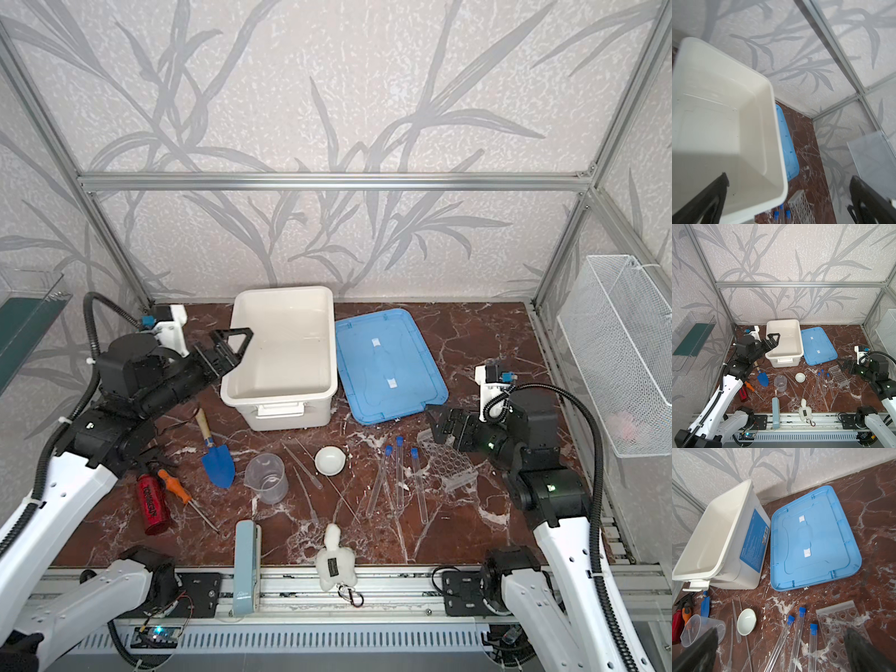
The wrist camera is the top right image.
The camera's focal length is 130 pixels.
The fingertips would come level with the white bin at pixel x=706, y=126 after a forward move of 26 centimeters.
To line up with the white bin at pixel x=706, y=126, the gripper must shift left.
